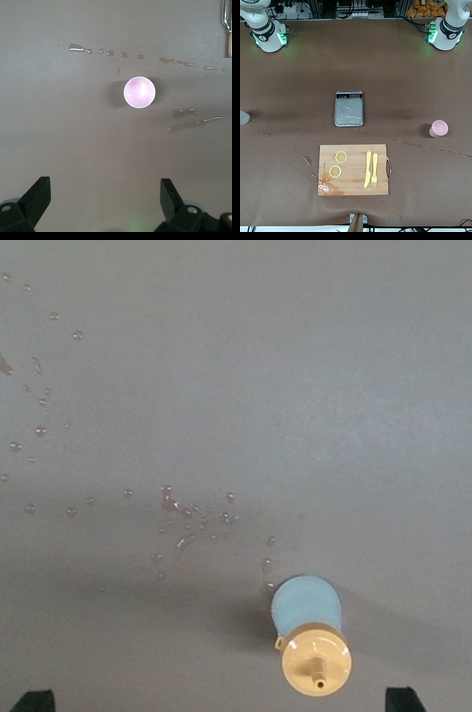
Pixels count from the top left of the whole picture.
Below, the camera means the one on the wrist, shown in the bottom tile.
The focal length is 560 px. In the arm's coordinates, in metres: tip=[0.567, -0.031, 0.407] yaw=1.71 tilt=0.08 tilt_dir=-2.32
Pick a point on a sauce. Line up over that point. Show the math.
Sauce: at (311, 635)
Where the gripper would land: (265, 527)
Gap right in the picture ~ 0.039 m
Gap up in the picture ~ -0.064 m
Picture right, in the arm's axes = (cos(yaw), sin(yaw)) = (cos(1.71), sin(1.71)) = (-0.139, 0.990)
Picture up, in the arm's axes = (-sin(yaw), cos(yaw)) = (-0.990, -0.139)
Move = gap right * picture right + gap up * picture up = 0.039 * (-0.139, 0.990) + (-0.064) * (-0.990, -0.139) = (0.058, 0.048) m
Target = tip + move = (0.567, -0.031) + (0.058, 0.048) = (0.625, 0.017) m
Distance to move = sqrt(0.058**2 + 0.048**2) = 0.075 m
Already lined up (within 0.02 m)? 0.075 >= 0.02, so no
